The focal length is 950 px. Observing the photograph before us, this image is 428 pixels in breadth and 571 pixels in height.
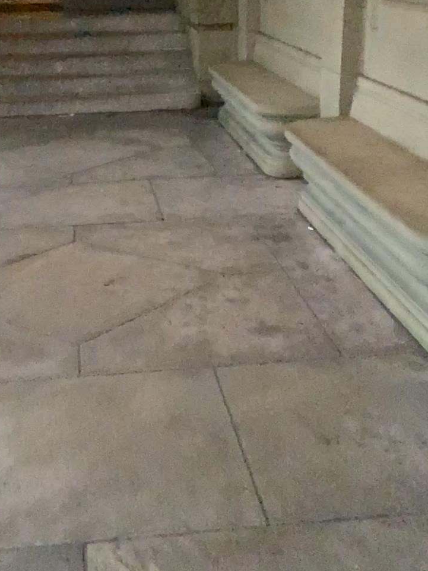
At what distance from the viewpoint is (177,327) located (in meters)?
3.82

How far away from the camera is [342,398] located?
10.6 feet

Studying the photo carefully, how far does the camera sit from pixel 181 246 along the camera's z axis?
187 inches

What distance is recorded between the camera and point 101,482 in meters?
2.74

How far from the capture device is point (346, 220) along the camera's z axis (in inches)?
175

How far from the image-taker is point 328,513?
2.59 meters

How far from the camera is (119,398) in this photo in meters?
3.23

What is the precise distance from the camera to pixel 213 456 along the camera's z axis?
9.43 ft

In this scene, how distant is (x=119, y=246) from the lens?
4764mm
